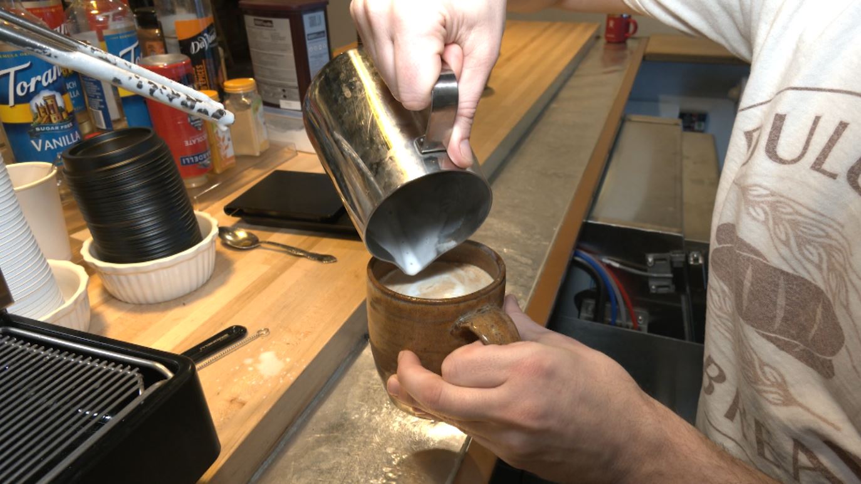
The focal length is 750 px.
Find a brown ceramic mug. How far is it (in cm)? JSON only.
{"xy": [437, 315], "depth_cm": 46.7}
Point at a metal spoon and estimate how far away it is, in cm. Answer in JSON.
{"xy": [255, 242], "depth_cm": 69.0}
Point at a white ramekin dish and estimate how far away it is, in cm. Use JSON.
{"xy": [160, 269], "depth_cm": 58.7}
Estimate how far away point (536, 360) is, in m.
0.446
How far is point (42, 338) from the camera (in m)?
0.441
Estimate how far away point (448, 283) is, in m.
0.542
